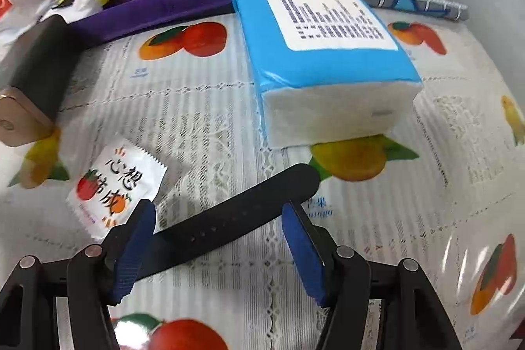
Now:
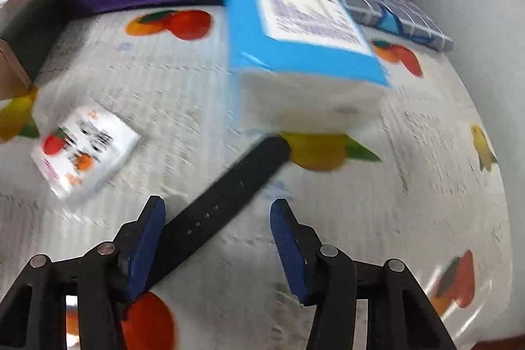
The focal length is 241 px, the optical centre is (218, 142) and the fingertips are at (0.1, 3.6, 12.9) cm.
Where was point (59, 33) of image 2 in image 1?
[72, 67]
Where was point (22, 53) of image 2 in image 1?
[37, 95]
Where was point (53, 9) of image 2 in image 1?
[61, 45]
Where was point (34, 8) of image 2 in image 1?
[42, 47]
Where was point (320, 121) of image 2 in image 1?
[354, 127]
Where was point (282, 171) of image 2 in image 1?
[321, 187]
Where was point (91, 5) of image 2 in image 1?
[99, 33]
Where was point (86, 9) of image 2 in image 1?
[94, 39]
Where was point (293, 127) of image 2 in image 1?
[326, 137]
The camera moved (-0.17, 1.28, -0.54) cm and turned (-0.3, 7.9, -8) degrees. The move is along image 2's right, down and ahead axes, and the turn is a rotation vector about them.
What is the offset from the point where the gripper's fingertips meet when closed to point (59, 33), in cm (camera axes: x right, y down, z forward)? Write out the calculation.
Match in image 1: (72, 67)
Lens distortion: too large to triangulate
Estimated depth ≈ 19.9 cm
Right of the camera ≈ -17.2 cm
Down from the camera ≈ -11.8 cm
Offset = (right, down, depth) − fingertips = (-17.2, -11.8, 19.9) − (0.1, 3.6, 12.9) = (-17.3, -15.4, 7.0) cm
Between the fingers? no
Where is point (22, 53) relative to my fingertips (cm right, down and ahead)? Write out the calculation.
Match in image 1: (37, 95)
Lens distortion: too large to triangulate
Estimated depth ≈ 14.3 cm
Right of the camera ≈ -16.7 cm
Down from the camera ≈ -7.6 cm
Offset = (right, down, depth) − fingertips = (-16.7, -7.6, 14.3) − (0.1, 3.6, 12.9) = (-16.8, -11.2, 1.4) cm
Between the fingers? no
